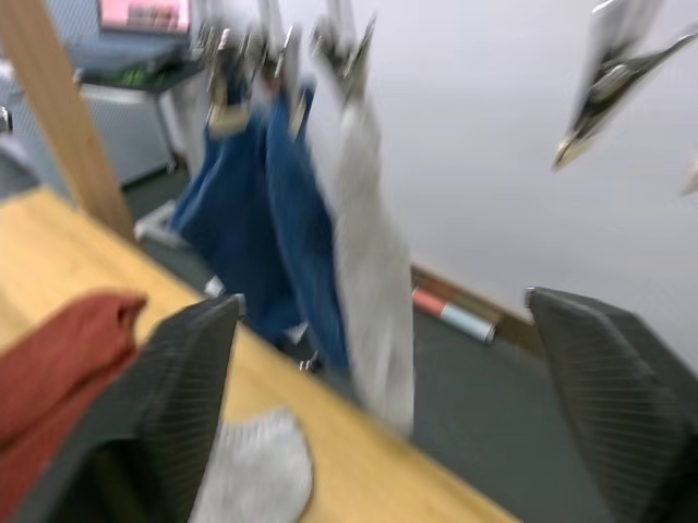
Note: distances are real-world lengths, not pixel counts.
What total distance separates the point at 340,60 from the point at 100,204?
0.41 meters

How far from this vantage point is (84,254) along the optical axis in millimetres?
420

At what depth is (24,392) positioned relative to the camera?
28.4cm

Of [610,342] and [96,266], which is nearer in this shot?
[610,342]

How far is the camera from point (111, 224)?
19.37 inches

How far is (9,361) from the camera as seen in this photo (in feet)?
1.01

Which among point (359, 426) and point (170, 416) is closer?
point (170, 416)

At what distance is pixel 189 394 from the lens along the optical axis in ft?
0.23

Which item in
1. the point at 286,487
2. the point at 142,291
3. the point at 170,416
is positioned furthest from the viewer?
the point at 142,291

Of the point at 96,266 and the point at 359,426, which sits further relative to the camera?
the point at 96,266

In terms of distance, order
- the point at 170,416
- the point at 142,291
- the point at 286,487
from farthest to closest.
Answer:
the point at 142,291, the point at 286,487, the point at 170,416

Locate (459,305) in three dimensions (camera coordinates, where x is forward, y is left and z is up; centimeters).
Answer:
(130.0, -33.4, -14.2)

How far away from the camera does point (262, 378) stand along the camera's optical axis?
0.989ft

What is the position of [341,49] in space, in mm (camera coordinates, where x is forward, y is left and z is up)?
(176, 4, 88)

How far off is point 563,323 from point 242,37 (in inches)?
7.33

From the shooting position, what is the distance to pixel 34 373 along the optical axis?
0.977 ft

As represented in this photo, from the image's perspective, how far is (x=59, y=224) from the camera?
460mm

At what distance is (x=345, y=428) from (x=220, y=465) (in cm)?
7.8

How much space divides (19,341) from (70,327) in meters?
0.04

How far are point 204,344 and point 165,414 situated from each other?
1.6 centimetres

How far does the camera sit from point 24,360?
308mm

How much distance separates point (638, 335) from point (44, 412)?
1.097 ft

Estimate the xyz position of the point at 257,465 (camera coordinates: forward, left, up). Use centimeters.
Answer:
(24.9, 5.5, -12.2)
